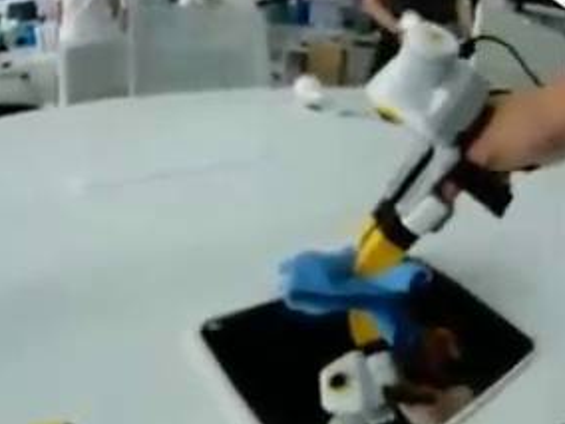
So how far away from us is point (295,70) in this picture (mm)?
4338 mm
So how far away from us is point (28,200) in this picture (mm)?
483 mm
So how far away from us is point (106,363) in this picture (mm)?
260 mm
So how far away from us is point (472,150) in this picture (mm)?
284 mm
